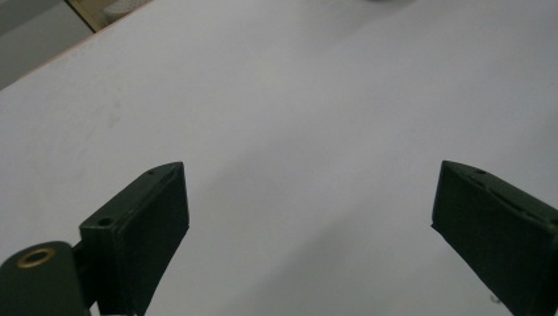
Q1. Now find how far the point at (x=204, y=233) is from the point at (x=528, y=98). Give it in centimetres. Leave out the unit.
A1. 20.4

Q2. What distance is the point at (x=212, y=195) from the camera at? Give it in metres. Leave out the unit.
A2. 0.184

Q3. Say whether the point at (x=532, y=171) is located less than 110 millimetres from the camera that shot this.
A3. No

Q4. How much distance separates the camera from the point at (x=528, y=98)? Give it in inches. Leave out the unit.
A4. 6.4

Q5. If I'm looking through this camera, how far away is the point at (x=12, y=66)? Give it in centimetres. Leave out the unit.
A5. 106.4

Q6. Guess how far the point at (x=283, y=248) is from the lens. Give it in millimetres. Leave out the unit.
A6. 154

